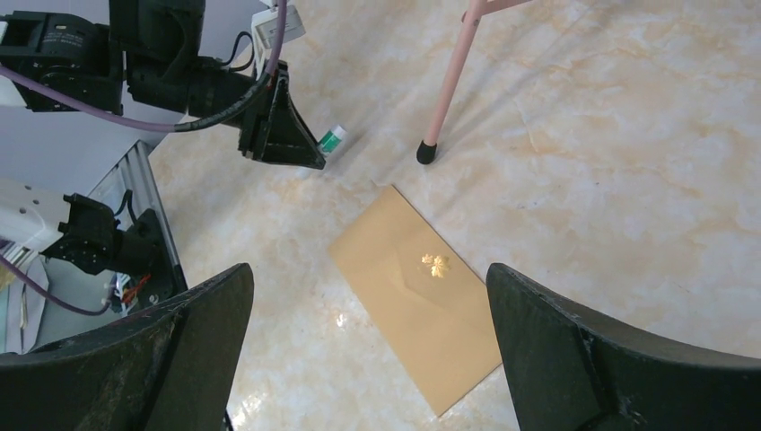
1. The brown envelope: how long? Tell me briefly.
21.5cm.
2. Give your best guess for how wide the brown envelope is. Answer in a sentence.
My estimate is 11.1cm.
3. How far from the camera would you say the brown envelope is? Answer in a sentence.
It's roughly 39.0cm from the lens.
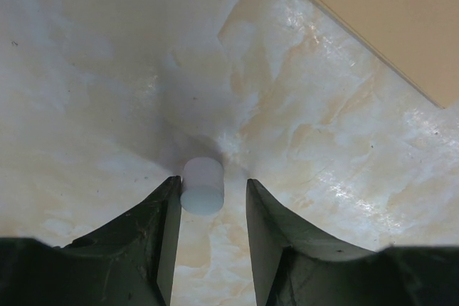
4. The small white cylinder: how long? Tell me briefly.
2.7cm.
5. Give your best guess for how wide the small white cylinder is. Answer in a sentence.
My estimate is 1.8cm.
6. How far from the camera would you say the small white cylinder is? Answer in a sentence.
It's roughly 14.3cm from the lens.
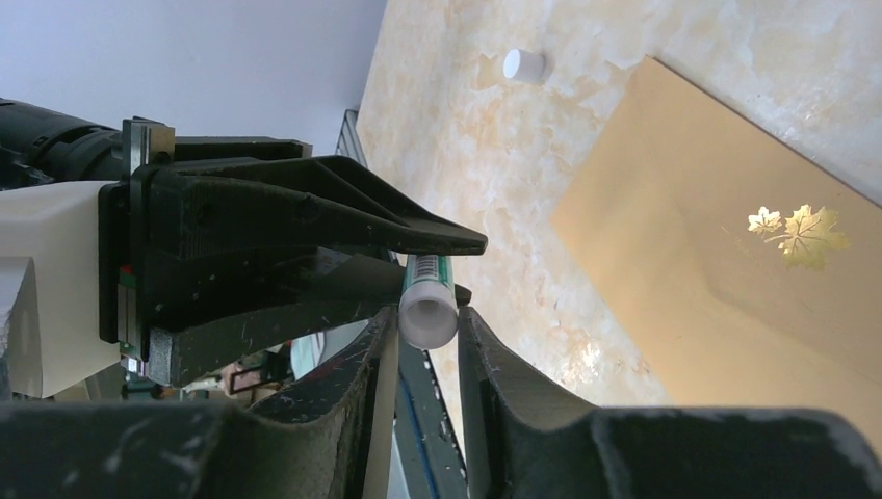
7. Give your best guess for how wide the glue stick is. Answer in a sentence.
My estimate is 1.7cm.
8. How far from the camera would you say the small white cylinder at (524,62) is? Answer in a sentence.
It's roughly 29.7cm from the lens.
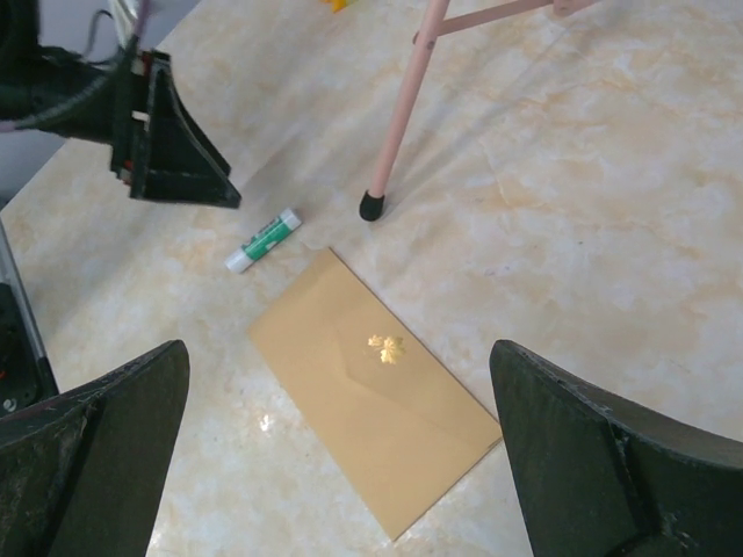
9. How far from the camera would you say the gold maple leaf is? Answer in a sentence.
It's roughly 39.8cm from the lens.
